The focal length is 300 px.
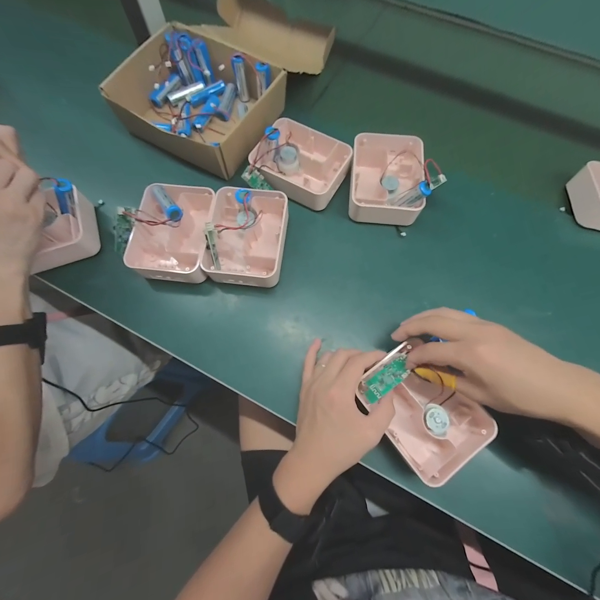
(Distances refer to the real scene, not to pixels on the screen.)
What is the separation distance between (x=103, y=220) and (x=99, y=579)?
1.008 meters

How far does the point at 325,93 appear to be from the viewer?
0.555 meters

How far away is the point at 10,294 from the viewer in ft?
1.072

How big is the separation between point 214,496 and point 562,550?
0.791 metres

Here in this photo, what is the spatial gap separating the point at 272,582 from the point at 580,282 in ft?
1.791

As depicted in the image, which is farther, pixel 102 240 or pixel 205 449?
pixel 205 449

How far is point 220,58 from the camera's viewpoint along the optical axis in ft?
1.580

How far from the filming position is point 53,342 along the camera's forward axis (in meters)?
0.503

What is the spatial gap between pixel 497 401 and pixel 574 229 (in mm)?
334

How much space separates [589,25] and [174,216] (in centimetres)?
122.9

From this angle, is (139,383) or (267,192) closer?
(267,192)

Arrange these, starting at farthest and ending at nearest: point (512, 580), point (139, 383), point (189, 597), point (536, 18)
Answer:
point (536, 18), point (139, 383), point (512, 580), point (189, 597)

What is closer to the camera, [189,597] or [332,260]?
[189,597]

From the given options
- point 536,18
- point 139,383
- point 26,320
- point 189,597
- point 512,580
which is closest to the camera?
point 189,597

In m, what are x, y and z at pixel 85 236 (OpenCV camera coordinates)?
(-0.285, -0.085, 0.393)

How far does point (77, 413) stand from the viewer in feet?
1.704

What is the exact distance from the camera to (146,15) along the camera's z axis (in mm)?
456

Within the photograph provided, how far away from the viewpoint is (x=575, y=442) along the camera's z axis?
0.265 m

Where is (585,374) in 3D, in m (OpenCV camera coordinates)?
(0.251, 0.066, 0.261)

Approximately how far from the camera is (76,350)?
1.690ft

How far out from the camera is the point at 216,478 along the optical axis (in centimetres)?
85.4

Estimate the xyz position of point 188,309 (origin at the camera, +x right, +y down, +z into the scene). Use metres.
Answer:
(-0.158, 0.013, 0.419)

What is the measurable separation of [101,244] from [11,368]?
0.188m
